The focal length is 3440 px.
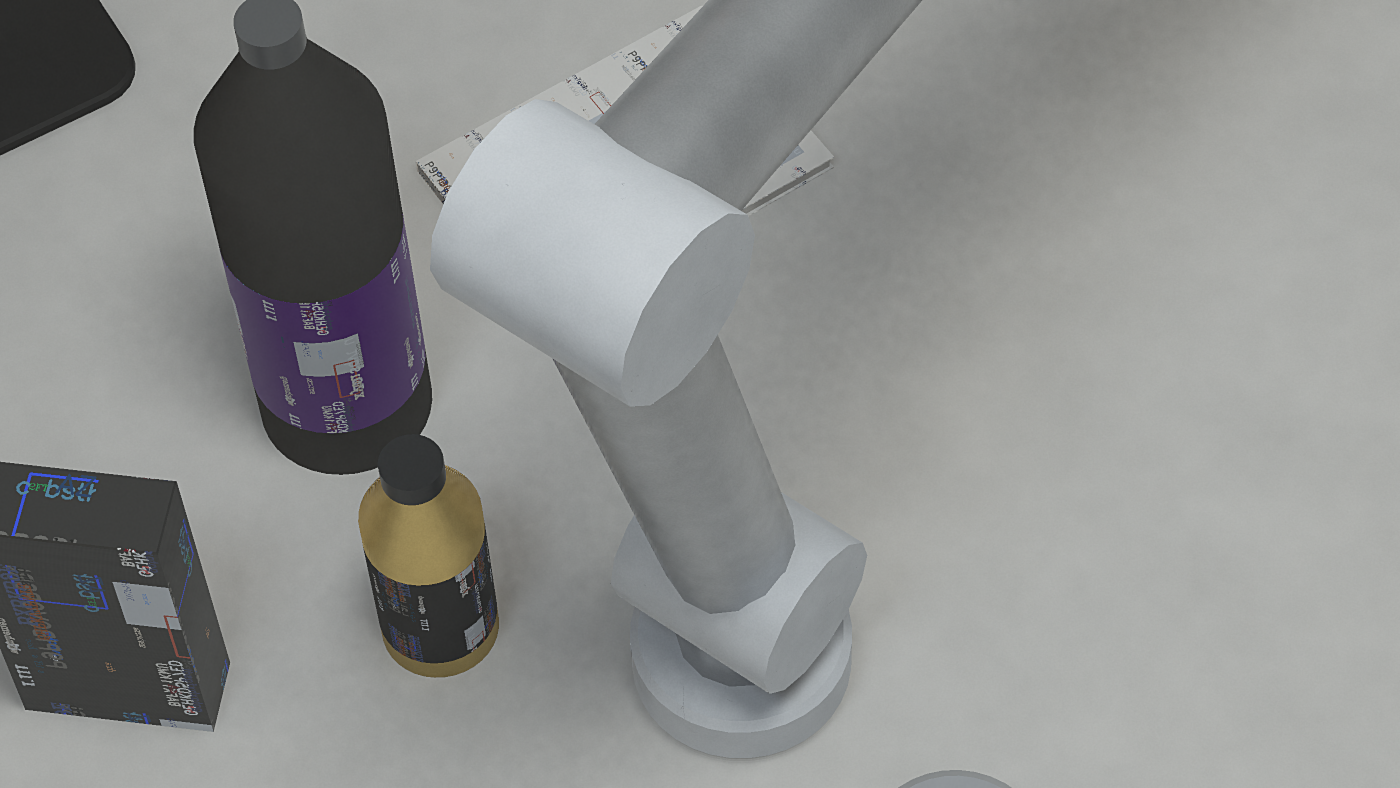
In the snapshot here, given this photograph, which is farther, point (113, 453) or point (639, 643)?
point (113, 453)

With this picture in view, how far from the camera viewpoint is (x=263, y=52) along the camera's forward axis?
1.492 metres

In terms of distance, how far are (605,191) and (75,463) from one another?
59.9 centimetres

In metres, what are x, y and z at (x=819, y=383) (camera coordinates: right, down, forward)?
(0.061, -0.005, 1.759)

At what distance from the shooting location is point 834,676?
163.1 centimetres

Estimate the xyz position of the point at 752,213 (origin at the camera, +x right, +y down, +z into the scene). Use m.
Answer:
(0.028, -0.095, 1.816)

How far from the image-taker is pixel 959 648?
1675mm

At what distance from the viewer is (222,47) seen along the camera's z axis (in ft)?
6.181

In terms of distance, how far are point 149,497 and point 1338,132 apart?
2.250 ft

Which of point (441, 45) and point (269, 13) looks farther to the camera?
point (441, 45)

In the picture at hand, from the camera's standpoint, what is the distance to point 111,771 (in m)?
1.650

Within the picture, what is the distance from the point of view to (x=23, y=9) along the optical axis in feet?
6.196

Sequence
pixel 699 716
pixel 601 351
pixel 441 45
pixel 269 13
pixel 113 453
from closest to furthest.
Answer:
pixel 601 351 < pixel 269 13 < pixel 699 716 < pixel 113 453 < pixel 441 45

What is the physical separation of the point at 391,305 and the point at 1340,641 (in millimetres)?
487

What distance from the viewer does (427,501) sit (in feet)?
5.123

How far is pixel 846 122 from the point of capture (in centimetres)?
184.7

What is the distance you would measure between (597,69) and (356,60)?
0.134 meters

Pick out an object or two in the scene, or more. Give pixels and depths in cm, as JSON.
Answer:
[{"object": "box", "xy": [106, 599], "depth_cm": 155.7}]
